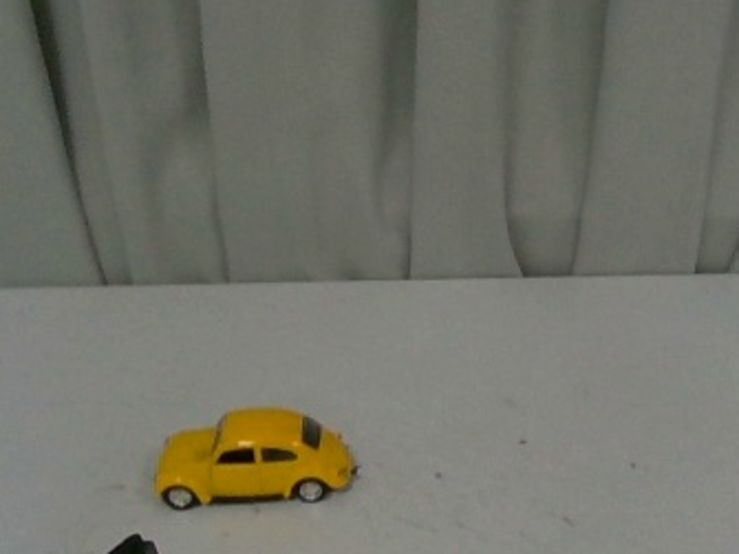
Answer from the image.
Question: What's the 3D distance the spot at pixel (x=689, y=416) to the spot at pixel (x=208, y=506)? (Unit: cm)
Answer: approximately 29.8 cm

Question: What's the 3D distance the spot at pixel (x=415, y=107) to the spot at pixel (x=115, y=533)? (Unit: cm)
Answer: approximately 32.4 cm

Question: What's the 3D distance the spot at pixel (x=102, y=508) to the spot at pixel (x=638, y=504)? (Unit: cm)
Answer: approximately 29.5 cm

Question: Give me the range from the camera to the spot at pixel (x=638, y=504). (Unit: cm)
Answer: approximately 46.8 cm

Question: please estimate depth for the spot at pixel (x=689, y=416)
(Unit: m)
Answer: approximately 0.538 m

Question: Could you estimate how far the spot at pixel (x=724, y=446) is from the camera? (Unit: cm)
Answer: approximately 51.2 cm

